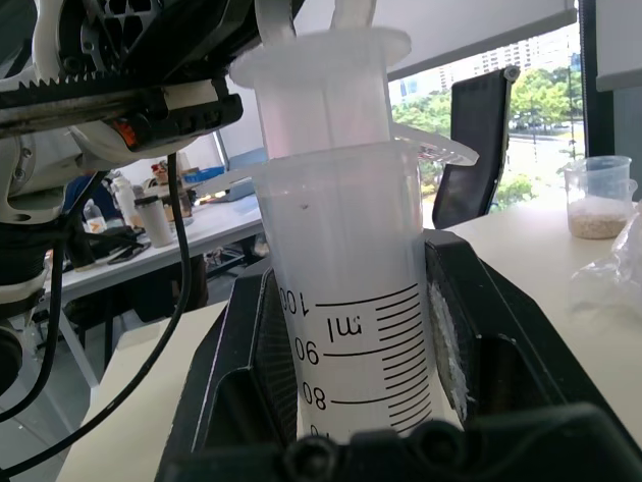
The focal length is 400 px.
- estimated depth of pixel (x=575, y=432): 5.2 cm
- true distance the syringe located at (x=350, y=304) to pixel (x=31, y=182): 20.3 cm
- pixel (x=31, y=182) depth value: 20.2 cm
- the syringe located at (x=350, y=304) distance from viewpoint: 7.8 cm
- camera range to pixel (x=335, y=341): 8.0 cm
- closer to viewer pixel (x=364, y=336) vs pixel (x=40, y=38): pixel (x=364, y=336)
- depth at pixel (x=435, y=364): 9.2 cm
